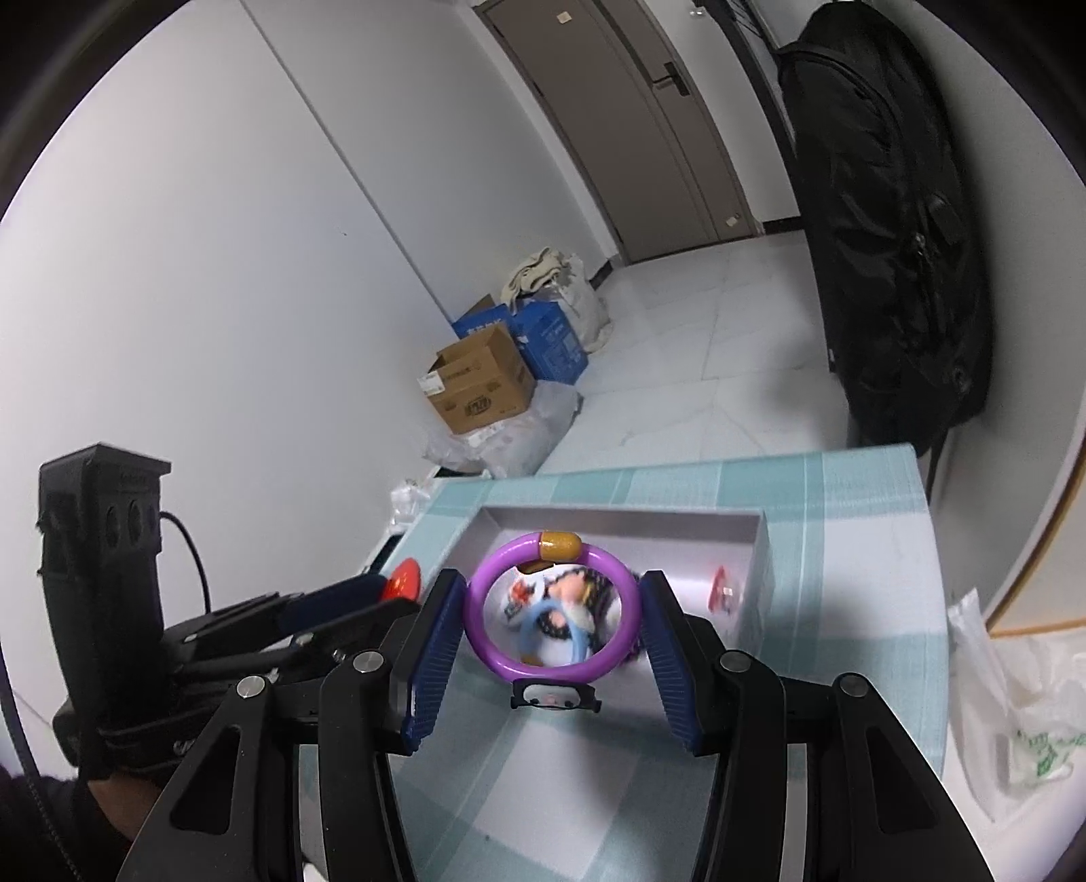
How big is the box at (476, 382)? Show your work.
Actual size ≈ 29.6 cm
Edge pixels: (434, 406), (522, 358)
Size in the image = √((522 - 434)² + (406 - 358)²) = 100 px
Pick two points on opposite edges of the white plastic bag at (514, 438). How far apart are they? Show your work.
Actual size ≈ 41.8 cm
Edge pixels: (454, 469), (578, 406)
Size in the image = √((578 - 454)² + (469 - 406)²) = 139 px
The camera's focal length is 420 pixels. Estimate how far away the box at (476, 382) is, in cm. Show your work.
Distance = focal length × actual size / size in the image = 420 × 29.6 / 100 = 124.3 cm
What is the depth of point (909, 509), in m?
0.177
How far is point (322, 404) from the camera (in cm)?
99.2
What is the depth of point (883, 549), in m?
0.173
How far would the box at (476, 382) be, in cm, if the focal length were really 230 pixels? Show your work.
Distance = focal length × actual size / size in the image = 230 × 29.6 / 100 = 68.1 cm
